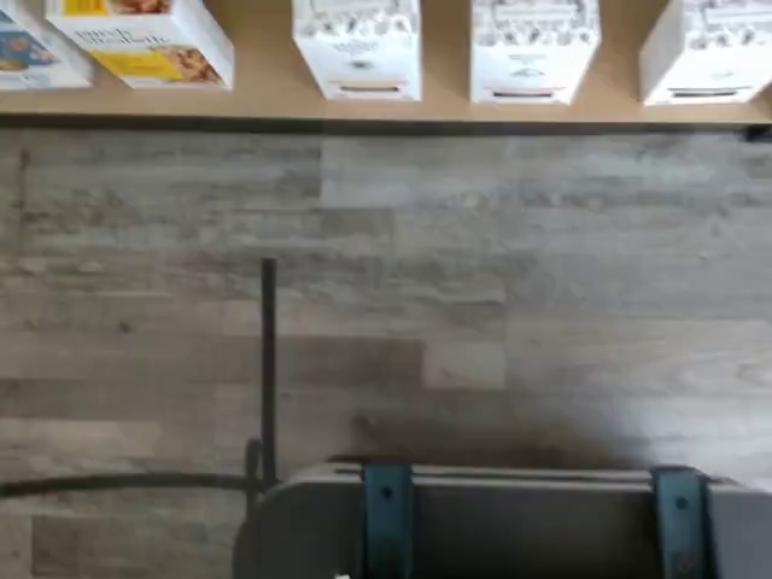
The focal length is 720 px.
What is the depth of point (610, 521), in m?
0.600
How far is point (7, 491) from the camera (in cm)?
98.9
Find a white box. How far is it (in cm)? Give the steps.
Position in the image: (360, 45)
Edges: (300, 50), (420, 50)
Size in the image = 420 - 300 = 120 px
Actual size: about 12.4 cm
Depth = focal length * actual size / size in the image = 720 * 12.4 / 120 = 74.4 cm
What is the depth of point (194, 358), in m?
0.978
